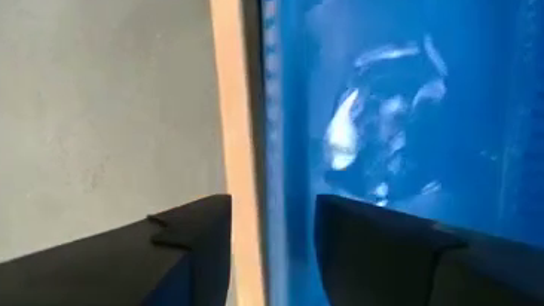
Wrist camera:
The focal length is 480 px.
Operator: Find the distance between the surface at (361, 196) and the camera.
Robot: Around 20.4 centimetres.
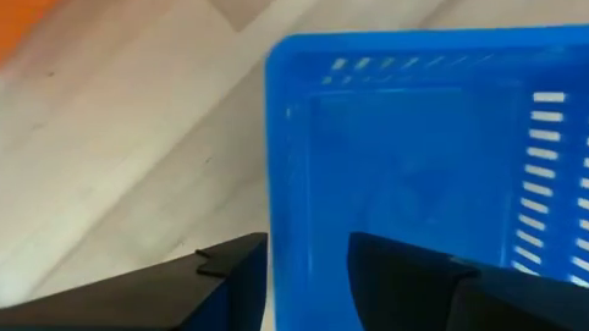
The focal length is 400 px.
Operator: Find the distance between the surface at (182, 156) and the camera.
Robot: Around 16.0 centimetres.
